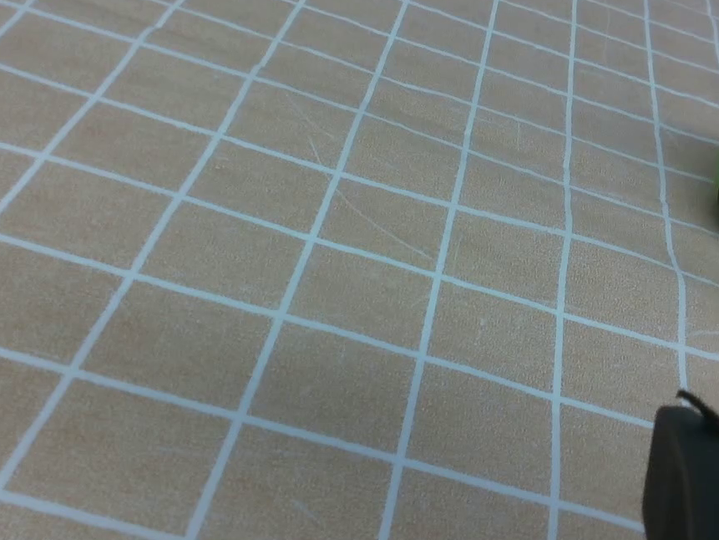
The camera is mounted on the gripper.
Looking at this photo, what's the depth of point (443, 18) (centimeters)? 40.3 centimeters
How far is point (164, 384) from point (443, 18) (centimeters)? 26.7 centimeters
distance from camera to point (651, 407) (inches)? 9.9 inches
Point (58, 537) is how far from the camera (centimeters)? 18.8 centimeters
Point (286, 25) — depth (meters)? 0.362 meters
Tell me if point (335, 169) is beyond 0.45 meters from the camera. no
